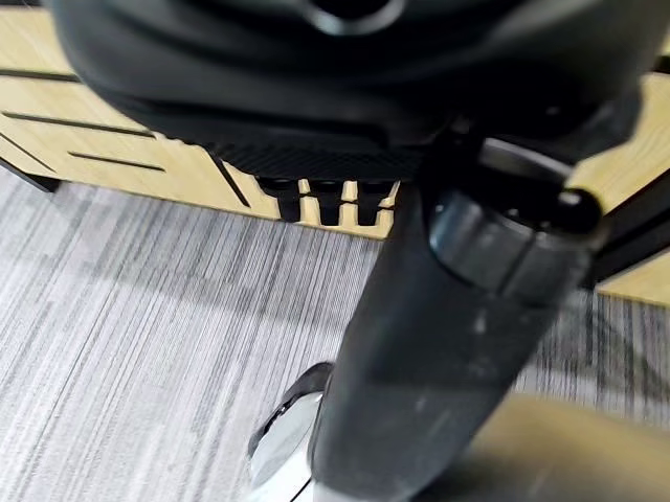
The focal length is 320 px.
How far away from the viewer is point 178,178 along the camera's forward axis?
60.6cm

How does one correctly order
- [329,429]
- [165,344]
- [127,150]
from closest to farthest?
[329,429] < [127,150] < [165,344]

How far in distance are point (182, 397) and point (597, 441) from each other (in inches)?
27.17

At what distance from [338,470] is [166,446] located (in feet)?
2.153

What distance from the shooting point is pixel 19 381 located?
65.8 centimetres

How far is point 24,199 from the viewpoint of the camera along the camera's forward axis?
0.828 m

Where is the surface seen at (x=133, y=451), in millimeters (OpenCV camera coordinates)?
(-409, 350, 596)

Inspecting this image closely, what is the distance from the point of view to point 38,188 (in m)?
0.835

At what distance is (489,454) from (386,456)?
1.77 inches

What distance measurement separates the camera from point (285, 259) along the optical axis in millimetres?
712

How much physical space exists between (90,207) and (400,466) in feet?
3.284

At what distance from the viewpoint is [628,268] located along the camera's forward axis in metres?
0.491

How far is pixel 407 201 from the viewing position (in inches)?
2.43

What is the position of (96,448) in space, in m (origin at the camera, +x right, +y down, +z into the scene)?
(-0.485, 0.350, 0.603)

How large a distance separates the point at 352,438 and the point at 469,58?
0.297 ft

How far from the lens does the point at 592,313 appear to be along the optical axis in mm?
626

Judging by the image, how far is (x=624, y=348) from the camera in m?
0.599

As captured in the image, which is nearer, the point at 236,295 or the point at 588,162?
the point at 588,162

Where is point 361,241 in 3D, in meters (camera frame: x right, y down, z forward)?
(0.023, -0.052, 0.712)

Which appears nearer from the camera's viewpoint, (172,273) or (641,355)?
(641,355)

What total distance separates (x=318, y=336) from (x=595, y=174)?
510 mm

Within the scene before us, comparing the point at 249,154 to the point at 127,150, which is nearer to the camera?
the point at 249,154

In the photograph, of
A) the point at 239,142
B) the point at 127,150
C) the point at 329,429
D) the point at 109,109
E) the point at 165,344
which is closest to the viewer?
the point at 239,142
